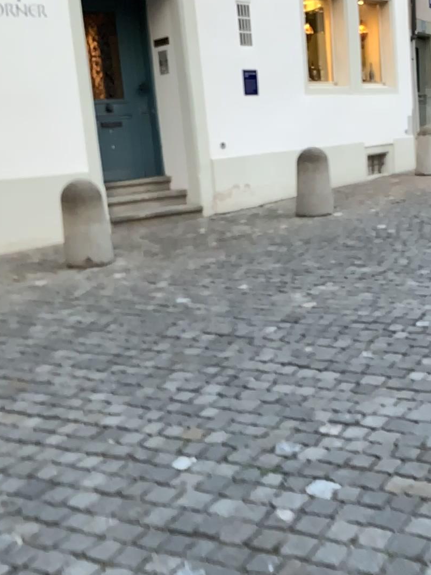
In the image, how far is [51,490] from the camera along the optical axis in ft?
9.80

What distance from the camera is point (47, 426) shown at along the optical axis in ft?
11.8

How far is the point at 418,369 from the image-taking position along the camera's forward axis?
12.5ft

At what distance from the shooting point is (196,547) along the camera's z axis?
8.28 feet

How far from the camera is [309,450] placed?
3101 mm

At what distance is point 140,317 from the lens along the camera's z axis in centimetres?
500

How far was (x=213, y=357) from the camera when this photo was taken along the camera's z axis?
4205 millimetres

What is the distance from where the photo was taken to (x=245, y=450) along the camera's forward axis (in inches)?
124

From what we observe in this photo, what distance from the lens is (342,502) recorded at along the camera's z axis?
269 cm
